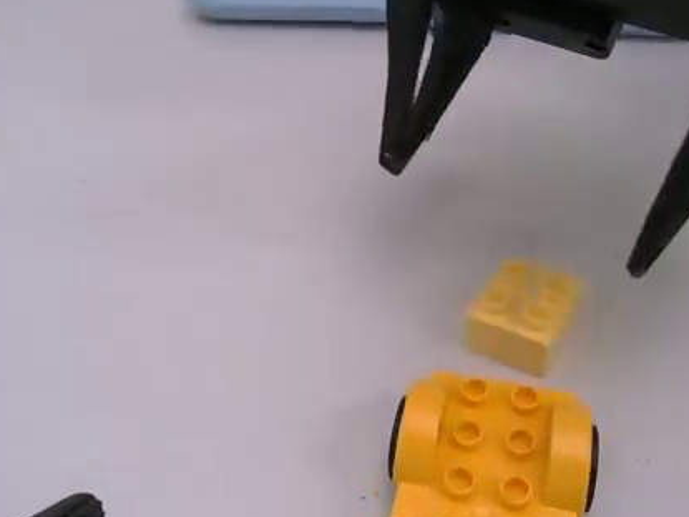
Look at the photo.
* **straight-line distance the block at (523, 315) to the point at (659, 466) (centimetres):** 6.9
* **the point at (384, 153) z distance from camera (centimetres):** 23.7
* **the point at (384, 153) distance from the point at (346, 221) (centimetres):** 7.5
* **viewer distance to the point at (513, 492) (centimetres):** 17.7
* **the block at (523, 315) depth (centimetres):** 23.0
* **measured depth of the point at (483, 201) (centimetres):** 31.0
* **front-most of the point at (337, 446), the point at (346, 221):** point at (337, 446)
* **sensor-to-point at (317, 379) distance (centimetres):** 24.2
